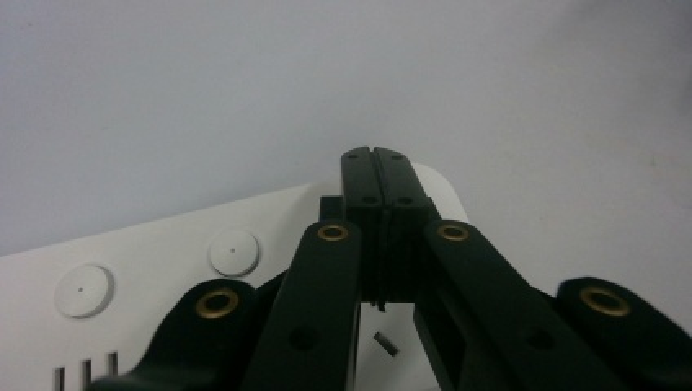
Prompt: Distance of the round button near [85, 285] from the lens, in mm? Tell me briefly.
Response: The round button near [85, 285] sits about 98 millimeters away.

Prompt: What's the round button near [85, 285]'s width, in mm? Tell me briefly.
Response: 15 millimeters

